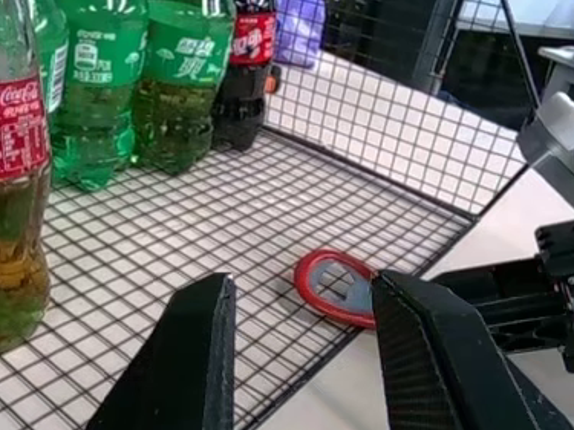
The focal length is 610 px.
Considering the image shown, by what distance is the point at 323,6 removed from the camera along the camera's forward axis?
701mm

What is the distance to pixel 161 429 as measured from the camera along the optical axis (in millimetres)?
59

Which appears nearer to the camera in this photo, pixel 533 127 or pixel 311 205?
pixel 533 127

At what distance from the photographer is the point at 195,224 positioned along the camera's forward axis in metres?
0.351

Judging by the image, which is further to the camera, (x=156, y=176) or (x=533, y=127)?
(x=156, y=176)

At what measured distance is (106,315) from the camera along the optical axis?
0.860 feet

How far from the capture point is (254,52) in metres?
0.411

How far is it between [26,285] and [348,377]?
0.136m

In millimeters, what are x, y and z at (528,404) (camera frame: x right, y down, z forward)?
(26, 20, 64)

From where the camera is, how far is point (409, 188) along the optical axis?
44.7 cm

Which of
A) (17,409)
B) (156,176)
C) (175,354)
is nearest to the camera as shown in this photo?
(175,354)

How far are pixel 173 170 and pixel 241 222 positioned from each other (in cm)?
6.7

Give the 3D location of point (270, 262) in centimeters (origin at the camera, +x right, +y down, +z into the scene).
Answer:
(-0.9, 2.6, 32.9)

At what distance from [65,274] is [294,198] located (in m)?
0.172

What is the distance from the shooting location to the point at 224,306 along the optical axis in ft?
0.271

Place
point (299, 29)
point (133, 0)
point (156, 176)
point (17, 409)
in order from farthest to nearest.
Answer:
point (299, 29)
point (156, 176)
point (133, 0)
point (17, 409)

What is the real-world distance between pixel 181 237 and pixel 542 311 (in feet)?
0.608

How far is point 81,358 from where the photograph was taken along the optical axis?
0.236 m

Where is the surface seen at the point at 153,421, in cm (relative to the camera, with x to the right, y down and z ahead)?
(-1.4, 2.1, 6.0)

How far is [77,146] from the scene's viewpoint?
336mm

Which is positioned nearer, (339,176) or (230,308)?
(230,308)

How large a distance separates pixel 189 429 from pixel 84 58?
282 mm

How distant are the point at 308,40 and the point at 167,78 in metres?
0.347
